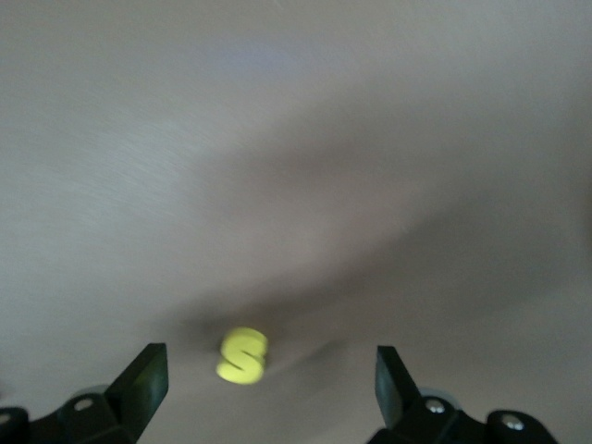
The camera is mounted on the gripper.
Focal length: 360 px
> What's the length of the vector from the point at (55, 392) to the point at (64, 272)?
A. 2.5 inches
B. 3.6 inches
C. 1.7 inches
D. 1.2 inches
A.
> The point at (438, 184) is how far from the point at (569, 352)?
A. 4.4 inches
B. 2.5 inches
A.
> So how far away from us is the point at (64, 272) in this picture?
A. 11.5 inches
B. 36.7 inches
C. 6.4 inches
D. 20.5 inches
C.
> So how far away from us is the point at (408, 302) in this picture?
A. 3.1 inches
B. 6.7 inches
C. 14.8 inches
B.
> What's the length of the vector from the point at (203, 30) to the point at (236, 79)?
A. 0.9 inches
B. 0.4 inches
A.
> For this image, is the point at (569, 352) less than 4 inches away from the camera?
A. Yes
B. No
B.
